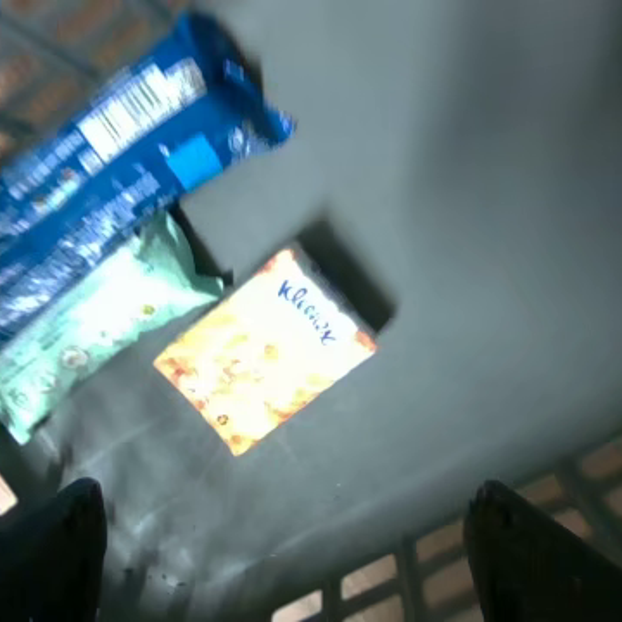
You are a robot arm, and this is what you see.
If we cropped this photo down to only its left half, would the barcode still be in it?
Yes
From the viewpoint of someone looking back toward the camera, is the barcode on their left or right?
Right
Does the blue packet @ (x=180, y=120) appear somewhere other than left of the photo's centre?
No
